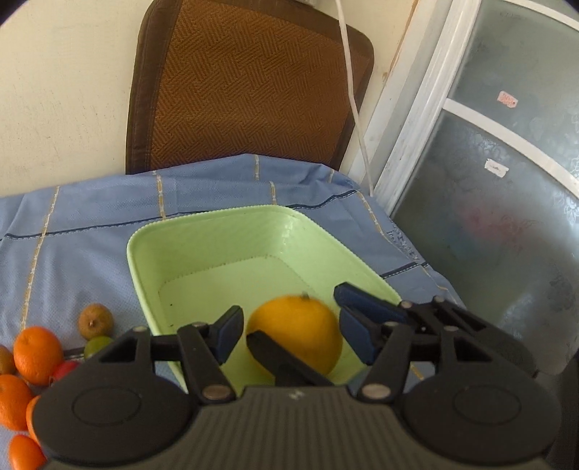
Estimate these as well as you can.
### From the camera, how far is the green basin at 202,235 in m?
0.224 meters

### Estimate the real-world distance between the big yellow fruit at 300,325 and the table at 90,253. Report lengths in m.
0.211 meters

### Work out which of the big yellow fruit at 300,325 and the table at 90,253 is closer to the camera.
the big yellow fruit

